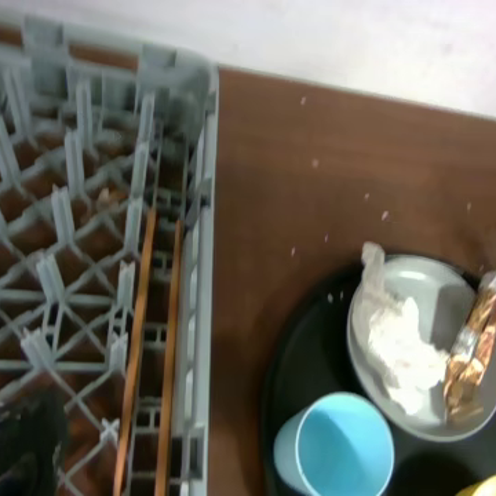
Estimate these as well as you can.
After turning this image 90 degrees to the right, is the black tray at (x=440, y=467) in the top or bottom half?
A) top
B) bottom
B)

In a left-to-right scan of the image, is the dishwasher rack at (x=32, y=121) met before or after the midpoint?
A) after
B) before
B)

